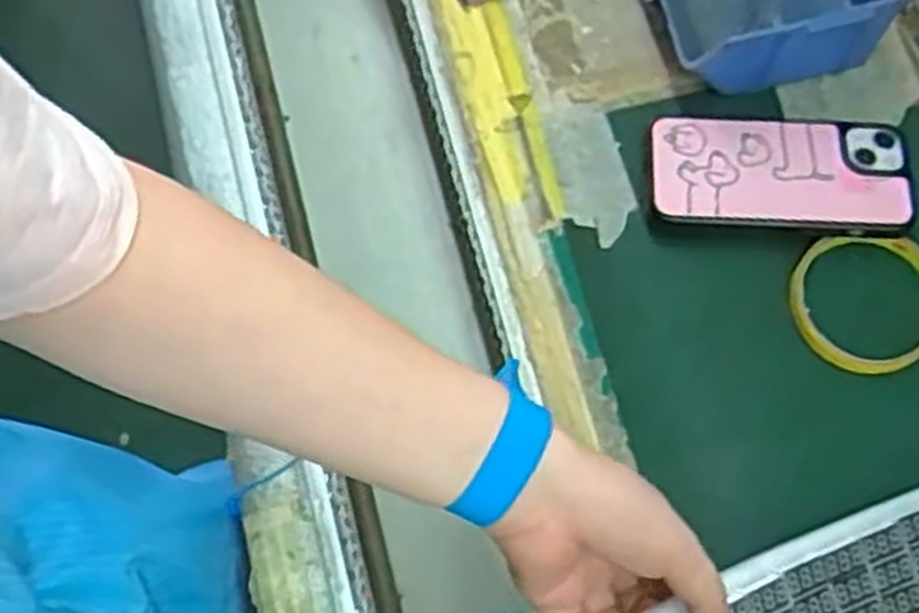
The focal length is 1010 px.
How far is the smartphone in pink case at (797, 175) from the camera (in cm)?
57.7
